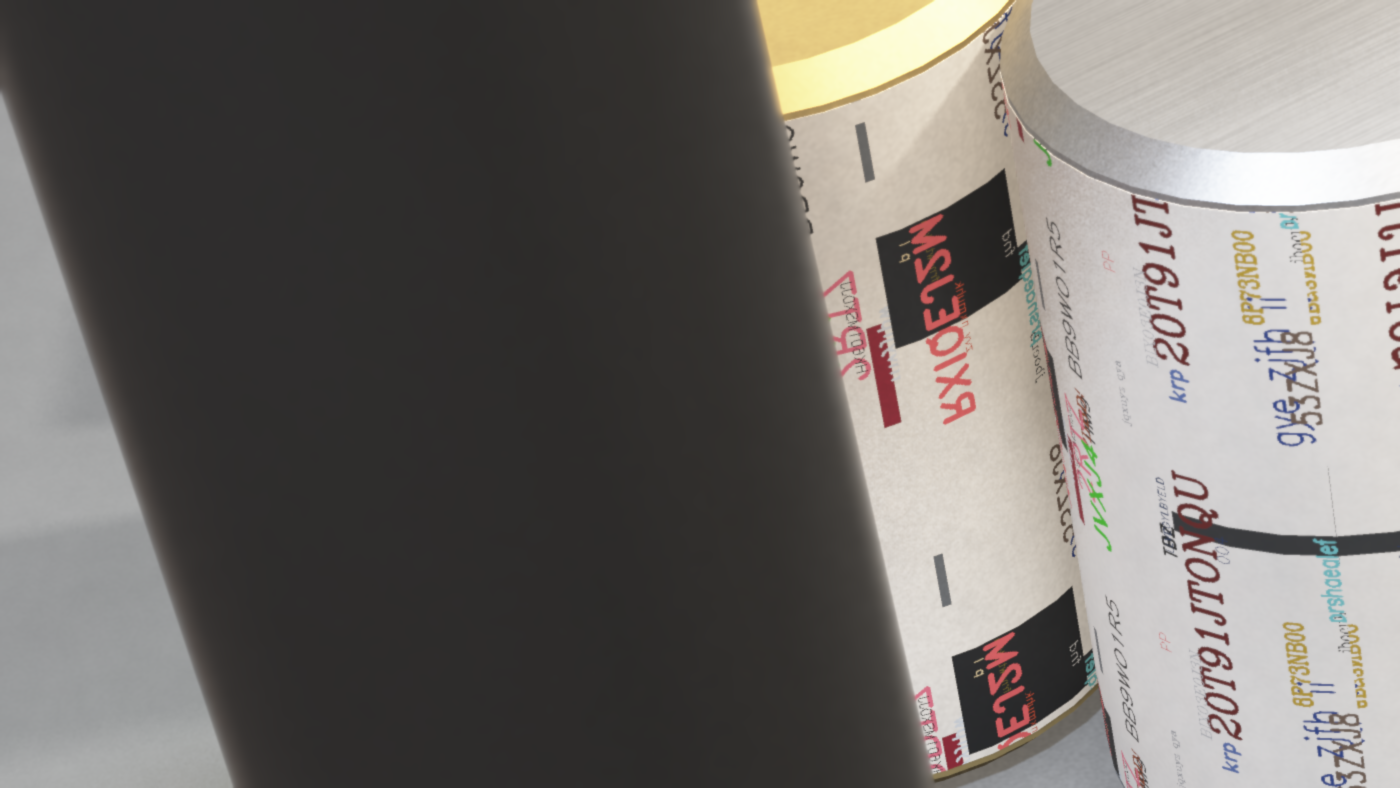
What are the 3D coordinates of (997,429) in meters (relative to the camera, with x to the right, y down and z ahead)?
(0.036, 0.004, 0.613)

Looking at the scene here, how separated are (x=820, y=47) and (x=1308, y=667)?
0.300ft

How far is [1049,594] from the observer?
2.072 feet

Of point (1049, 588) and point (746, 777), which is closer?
point (746, 777)

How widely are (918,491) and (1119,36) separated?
0.069 m

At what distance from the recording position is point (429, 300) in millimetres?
269

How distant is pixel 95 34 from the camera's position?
0.263 m

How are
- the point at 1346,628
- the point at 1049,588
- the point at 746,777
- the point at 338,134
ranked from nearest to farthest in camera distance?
the point at 338,134, the point at 746,777, the point at 1346,628, the point at 1049,588

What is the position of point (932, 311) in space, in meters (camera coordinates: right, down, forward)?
(0.028, -0.010, 0.599)

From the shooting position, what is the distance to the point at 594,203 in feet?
0.887

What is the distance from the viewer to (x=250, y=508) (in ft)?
0.922

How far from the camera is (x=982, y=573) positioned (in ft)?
2.043

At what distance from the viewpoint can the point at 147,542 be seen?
2.818 feet

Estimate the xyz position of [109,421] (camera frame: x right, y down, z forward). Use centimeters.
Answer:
(-10.4, 0.5, 89.0)

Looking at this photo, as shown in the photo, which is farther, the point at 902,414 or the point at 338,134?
the point at 902,414

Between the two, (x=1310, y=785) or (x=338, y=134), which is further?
(x=1310, y=785)

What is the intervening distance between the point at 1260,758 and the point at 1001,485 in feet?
0.158

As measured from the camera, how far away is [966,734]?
635mm

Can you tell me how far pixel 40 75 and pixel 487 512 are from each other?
34mm

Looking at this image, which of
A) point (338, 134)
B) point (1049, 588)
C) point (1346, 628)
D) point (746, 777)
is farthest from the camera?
point (1049, 588)

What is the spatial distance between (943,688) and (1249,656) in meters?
0.054

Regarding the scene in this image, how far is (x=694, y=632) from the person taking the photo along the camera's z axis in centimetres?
28.7

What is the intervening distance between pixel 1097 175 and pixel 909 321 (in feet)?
0.156
